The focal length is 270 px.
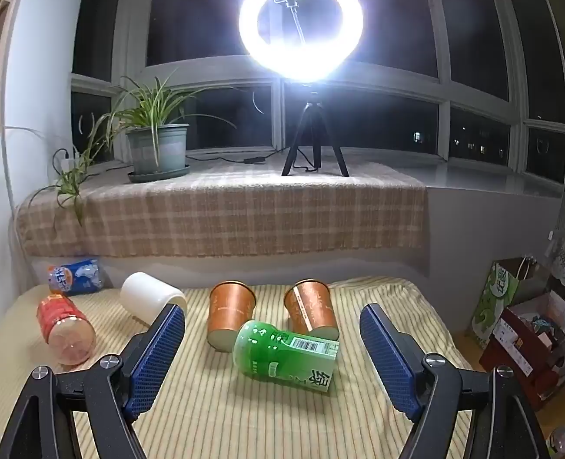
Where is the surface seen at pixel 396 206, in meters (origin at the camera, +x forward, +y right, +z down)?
(0.474, 0.216, -0.043)

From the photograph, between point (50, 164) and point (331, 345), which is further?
point (50, 164)

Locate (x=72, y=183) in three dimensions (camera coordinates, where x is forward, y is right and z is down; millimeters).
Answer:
(364, -373, -84)

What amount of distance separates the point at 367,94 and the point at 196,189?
3.466 feet

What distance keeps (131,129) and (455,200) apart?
70.4 cm

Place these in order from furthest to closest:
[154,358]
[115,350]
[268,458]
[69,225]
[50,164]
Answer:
1. [50,164]
2. [69,225]
3. [115,350]
4. [268,458]
5. [154,358]

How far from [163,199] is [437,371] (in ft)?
1.514

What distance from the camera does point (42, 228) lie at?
42.3 centimetres

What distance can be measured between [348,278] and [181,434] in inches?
16.28

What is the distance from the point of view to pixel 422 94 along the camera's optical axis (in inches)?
43.21

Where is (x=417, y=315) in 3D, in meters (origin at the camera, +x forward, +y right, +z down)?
(0.380, 0.221, 0.139)

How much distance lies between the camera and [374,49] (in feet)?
3.421

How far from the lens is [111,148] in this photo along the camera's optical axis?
990mm

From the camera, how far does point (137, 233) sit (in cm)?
45.1

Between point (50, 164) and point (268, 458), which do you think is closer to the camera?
point (268, 458)

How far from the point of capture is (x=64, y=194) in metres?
0.381

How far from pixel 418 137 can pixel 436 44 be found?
571 mm

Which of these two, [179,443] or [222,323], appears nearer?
[179,443]

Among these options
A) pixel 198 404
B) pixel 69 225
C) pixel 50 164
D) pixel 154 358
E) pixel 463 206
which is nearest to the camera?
pixel 154 358

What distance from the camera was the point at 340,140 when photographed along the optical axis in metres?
1.191

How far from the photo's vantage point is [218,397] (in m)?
0.260

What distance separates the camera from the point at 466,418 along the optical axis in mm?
192

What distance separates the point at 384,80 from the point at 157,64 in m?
1.068
